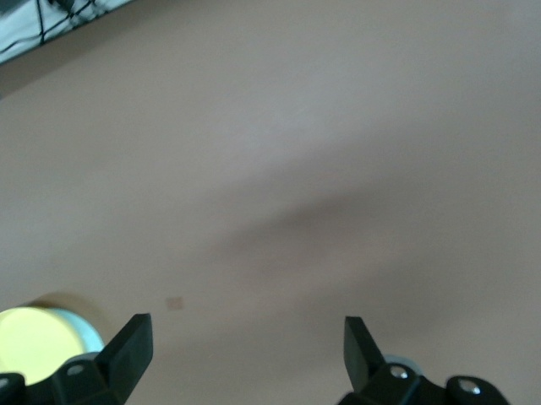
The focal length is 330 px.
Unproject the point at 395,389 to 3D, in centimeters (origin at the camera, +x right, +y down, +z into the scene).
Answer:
(3.6, 5.5, 9.6)

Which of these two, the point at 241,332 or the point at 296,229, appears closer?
the point at 296,229

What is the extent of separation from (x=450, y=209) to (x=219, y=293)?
15.70 inches

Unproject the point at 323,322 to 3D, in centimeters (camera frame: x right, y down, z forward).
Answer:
(8.6, 20.3, 55.6)

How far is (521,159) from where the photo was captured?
490 millimetres

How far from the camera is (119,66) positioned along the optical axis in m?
0.498

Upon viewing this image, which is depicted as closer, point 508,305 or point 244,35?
point 244,35

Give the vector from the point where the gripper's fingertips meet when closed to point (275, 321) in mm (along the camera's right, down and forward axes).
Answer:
(17, 142, 397)

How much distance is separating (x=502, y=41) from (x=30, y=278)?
845 mm

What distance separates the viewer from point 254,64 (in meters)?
0.487

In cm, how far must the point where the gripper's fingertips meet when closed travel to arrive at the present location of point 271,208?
36.5

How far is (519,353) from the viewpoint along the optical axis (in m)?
0.546

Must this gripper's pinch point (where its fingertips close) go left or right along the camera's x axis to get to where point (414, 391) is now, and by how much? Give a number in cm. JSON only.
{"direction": "right", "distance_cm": 5.3}

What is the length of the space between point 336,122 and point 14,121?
1.684 ft

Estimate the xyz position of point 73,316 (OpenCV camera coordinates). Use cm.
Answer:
(-35.4, 20.2, 57.7)

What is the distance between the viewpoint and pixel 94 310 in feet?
1.895

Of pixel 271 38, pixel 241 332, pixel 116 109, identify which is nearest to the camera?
pixel 271 38

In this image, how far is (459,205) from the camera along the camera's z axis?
1.664ft

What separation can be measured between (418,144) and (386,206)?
10.4 centimetres

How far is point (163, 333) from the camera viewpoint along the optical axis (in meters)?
0.578

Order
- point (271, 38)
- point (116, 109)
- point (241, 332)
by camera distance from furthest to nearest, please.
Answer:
1. point (241, 332)
2. point (116, 109)
3. point (271, 38)

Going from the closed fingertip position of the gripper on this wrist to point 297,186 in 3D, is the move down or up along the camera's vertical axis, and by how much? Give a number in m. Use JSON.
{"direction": "up", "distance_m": 0.086}

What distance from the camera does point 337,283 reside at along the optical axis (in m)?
0.541

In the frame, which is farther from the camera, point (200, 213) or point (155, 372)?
point (155, 372)

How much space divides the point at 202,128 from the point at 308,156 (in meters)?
0.170

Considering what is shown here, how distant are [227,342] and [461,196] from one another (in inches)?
17.97

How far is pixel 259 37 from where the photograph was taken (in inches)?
18.86
